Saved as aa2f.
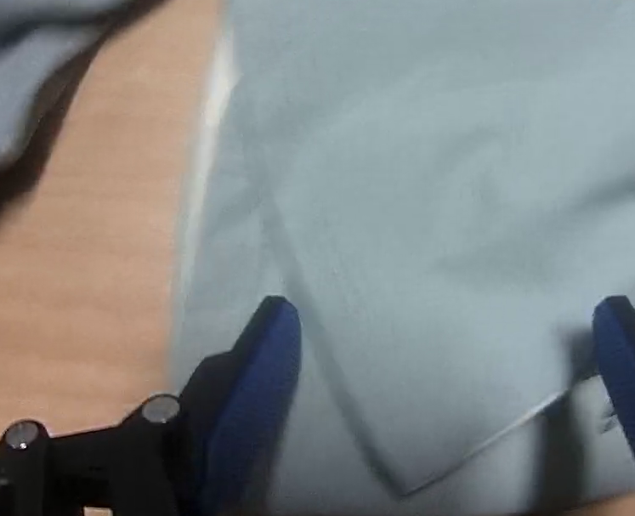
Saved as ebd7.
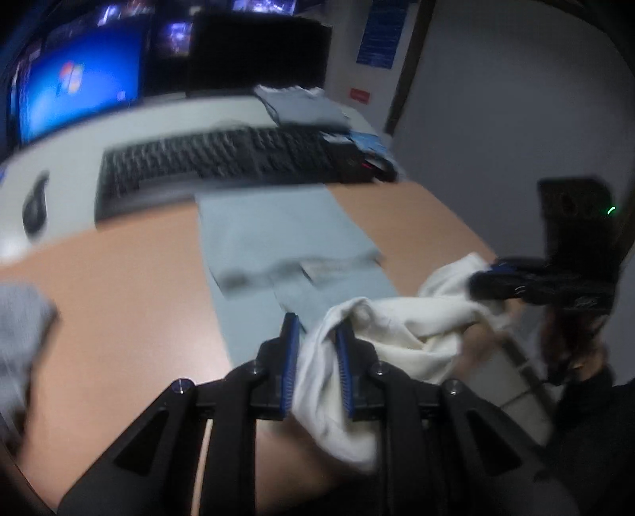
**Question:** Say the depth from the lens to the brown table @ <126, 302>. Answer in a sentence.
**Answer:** The camera is 201 mm from the brown table @ <126, 302>.

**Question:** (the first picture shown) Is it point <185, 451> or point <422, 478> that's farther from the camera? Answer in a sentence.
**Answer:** It's point <422, 478>.

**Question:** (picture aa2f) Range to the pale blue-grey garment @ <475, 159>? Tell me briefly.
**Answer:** Roughly 142 mm.

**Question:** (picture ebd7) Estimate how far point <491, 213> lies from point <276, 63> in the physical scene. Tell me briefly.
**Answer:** approx 1327 mm

